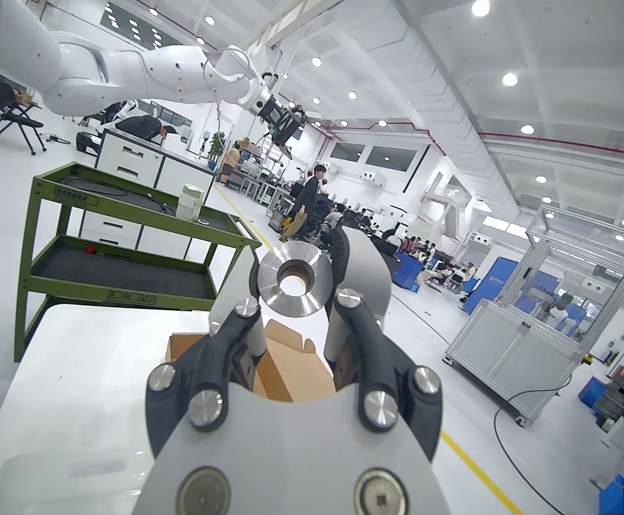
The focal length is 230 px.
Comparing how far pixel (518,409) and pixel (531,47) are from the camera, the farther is pixel (531,47).
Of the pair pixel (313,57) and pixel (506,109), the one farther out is pixel (313,57).
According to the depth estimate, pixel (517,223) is 636 cm from the camera.
